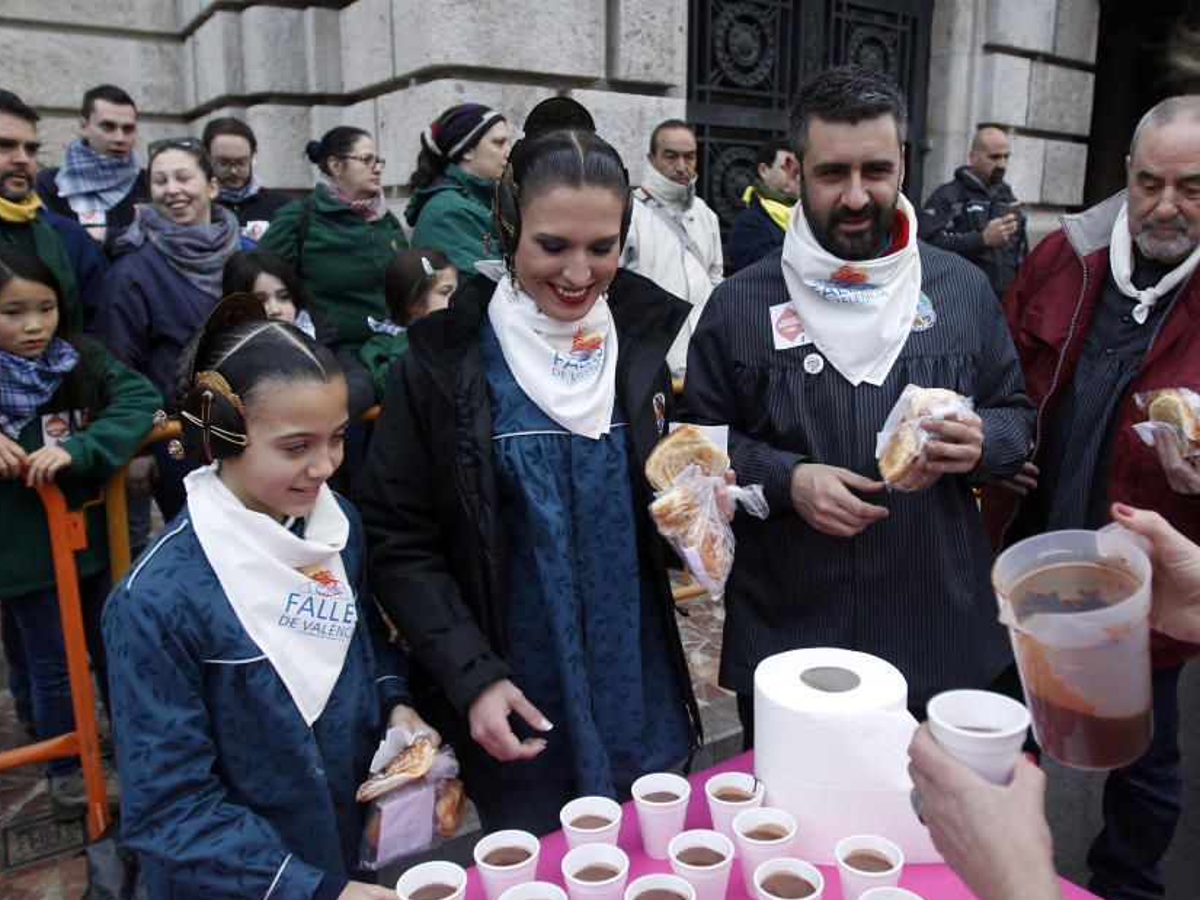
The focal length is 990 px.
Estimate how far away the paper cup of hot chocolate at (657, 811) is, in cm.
176.1
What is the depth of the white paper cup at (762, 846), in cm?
166.8
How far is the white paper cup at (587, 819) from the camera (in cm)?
175.6
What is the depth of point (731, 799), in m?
1.81
